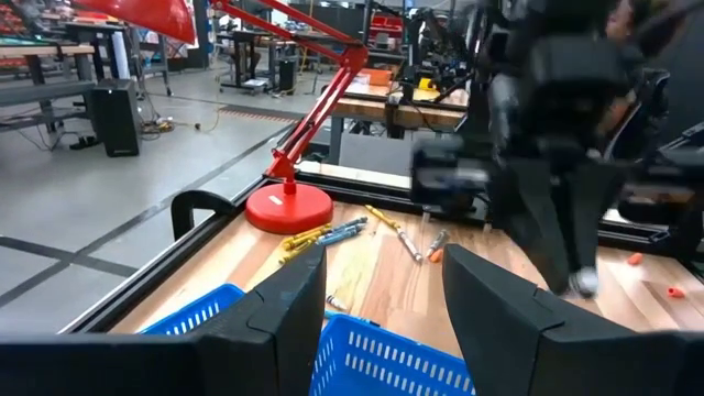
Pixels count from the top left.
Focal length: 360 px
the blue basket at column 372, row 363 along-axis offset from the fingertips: 6 inches
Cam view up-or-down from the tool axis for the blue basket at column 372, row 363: Down
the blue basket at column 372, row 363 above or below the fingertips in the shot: Below
